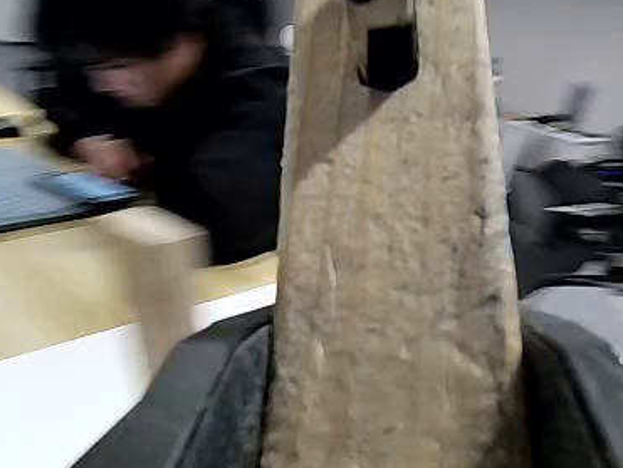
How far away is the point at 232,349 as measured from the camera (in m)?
0.07

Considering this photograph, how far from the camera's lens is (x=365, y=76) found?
92mm

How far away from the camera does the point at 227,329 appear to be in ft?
0.25

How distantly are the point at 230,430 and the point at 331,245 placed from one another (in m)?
0.03

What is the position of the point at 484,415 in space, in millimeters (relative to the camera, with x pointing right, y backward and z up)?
(24, -67, -26)

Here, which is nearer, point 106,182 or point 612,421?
point 612,421

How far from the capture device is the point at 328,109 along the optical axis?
9.3 centimetres

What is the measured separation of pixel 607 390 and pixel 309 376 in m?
0.04

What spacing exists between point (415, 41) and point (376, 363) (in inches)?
2.22

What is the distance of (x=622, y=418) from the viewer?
0.175ft

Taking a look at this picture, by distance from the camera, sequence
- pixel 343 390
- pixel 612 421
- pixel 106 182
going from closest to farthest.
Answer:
pixel 612 421 → pixel 343 390 → pixel 106 182

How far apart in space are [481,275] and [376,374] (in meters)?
0.02

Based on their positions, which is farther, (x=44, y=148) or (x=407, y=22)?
(x=44, y=148)

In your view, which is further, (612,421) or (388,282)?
(388,282)

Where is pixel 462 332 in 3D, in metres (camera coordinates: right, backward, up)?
(0.022, -0.072, -0.015)

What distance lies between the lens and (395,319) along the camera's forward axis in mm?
76

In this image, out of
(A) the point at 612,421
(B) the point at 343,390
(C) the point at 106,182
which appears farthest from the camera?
(C) the point at 106,182

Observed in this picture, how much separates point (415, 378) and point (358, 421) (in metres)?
0.01

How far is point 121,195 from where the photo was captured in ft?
2.84

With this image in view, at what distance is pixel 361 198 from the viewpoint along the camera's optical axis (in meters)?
0.09

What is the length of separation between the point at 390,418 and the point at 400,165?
41mm

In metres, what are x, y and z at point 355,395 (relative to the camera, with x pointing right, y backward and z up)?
(0.006, -0.073, -0.024)

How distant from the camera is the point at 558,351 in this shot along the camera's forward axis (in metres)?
0.06
